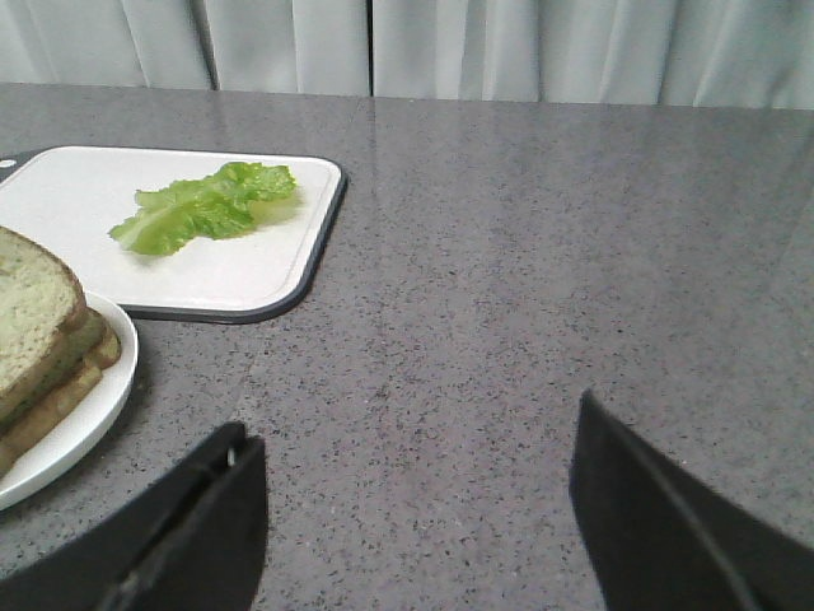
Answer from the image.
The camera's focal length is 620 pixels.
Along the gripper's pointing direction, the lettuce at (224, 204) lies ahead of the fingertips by 15.8 in.
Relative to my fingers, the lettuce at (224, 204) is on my left.
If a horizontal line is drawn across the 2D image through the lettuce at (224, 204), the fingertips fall below it.
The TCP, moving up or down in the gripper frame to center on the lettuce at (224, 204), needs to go 1.7 in down.
